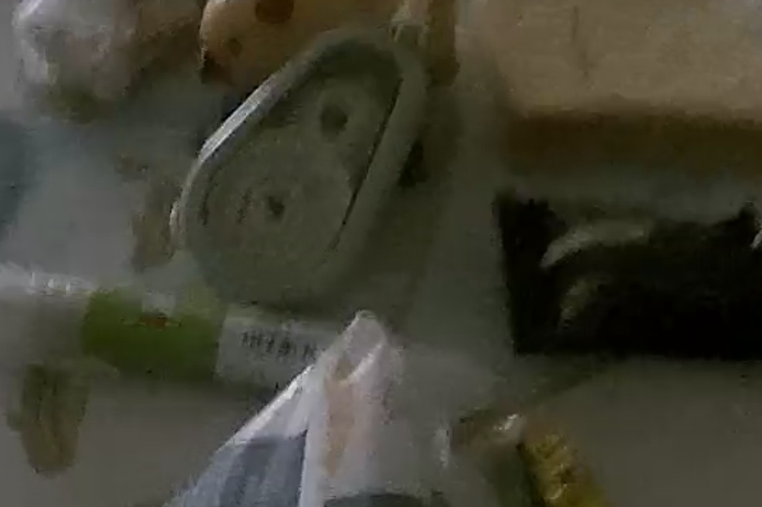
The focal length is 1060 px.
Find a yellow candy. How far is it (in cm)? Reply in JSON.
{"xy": [550, 485], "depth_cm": 22.8}
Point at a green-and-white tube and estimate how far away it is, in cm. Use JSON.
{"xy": [135, 327], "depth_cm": 25.5}
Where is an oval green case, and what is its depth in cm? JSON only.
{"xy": [301, 174], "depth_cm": 27.1}
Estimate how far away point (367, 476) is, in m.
0.167
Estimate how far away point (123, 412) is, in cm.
25.7
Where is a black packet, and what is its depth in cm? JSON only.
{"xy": [640, 287], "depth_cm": 25.7}
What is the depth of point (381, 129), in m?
0.272
